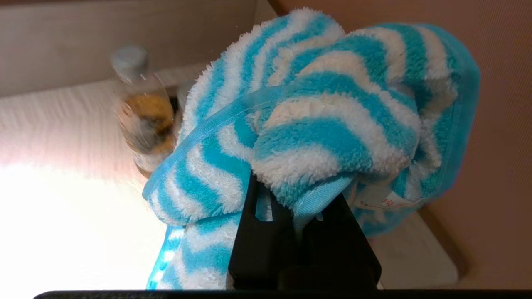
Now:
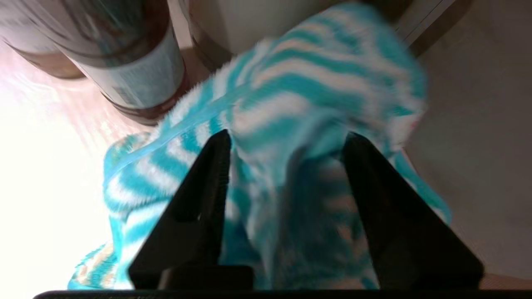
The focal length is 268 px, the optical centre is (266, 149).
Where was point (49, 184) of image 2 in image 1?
[143, 238]
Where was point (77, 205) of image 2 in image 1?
[159, 250]
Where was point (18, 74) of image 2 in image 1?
[126, 173]
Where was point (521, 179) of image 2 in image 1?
[391, 232]
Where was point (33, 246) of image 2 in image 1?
[136, 274]
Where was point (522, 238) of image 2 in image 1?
[400, 264]
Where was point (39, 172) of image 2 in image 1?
[138, 231]
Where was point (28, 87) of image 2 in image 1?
[131, 180]
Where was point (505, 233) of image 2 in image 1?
[394, 263]
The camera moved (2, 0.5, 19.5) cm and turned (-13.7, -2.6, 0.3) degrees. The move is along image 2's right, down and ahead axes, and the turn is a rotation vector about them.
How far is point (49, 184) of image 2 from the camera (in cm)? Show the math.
Match in image 1: (143, 238)
Lens distortion: small
With the camera's turn undone = (143, 238) rotated by (13.7, 2.6, -0.3) degrees = (163, 170)
Parallax in x = 163 - 49 = 114 px
Pixels from centre = 163 - 266 = -103 px
Depth = (focal length * move right - pixels from centre * move ahead) / parallax = (268 * 2 - (-103) * 19.5) / 114 = (536 - (-2008.5)) / 114 = 2544.5 / 114 = 22.3 cm
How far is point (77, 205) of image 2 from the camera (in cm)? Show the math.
Match in image 1: (159, 250)
Lens distortion: small
With the camera's turn undone = (159, 250) rotated by (13.7, 2.6, -0.3) degrees = (179, 181)
Parallax in x = 179 - 77 = 102 px
Pixels from centre = 179 - 266 = -87 px
Depth = (focal length * move right - pixels from centre * move ahead) / parallax = (268 * 2 - (-87) * 19.5) / 102 = (536 - (-1696.5)) / 102 = 2232.5 / 102 = 21.9 cm
